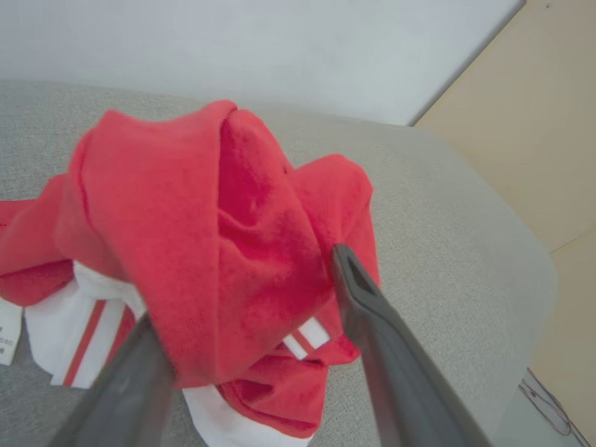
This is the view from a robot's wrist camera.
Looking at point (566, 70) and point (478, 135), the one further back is point (478, 135).
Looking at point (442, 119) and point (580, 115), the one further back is point (442, 119).
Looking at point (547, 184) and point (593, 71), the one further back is point (547, 184).
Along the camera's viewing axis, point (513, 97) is 69.7 cm out.
